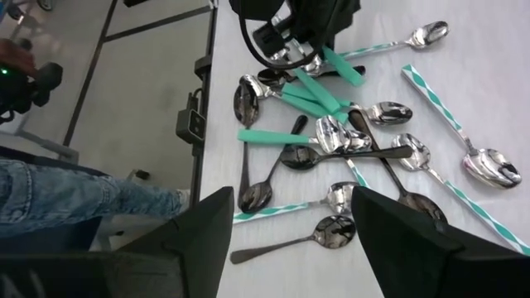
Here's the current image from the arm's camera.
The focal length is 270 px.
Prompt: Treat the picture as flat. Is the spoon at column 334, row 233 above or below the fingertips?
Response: below

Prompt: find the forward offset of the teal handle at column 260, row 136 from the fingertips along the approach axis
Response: 29 centimeters

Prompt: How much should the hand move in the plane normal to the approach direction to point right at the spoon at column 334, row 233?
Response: right by 7 centimeters, down by 15 centimeters

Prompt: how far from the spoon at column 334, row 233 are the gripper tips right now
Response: 25 centimeters

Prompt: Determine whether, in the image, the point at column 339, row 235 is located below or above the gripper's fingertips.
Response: below

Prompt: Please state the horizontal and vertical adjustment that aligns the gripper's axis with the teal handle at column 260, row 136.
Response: left by 2 centimeters, down by 7 centimeters

